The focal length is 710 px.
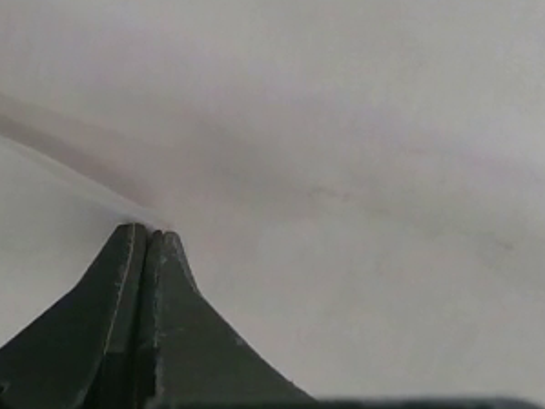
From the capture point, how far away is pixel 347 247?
0.18 m

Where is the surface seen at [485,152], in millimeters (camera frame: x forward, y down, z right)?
(178, -13, 51)

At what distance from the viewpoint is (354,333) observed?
0.19 metres

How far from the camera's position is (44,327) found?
3.57 inches

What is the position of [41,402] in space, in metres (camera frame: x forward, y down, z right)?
(0.065, 0.018, -0.021)

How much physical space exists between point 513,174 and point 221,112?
7.4 cm

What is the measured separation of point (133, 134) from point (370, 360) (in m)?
0.09

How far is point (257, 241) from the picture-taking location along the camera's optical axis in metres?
0.18

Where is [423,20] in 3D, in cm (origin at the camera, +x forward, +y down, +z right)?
(16.2, -4.2, 3.4)

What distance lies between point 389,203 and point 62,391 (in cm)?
12.2

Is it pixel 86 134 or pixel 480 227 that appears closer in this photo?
pixel 86 134

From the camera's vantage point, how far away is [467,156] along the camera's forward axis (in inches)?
7.00

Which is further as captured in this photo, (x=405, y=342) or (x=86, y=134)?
(x=405, y=342)

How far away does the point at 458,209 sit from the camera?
183 mm

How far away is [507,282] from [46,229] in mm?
118

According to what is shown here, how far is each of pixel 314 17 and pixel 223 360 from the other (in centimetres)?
9.8

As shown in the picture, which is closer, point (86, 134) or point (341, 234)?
point (86, 134)

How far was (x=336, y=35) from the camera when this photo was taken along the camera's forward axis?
16.1 centimetres

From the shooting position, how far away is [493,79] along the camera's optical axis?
6.72 inches

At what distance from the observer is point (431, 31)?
0.16 metres
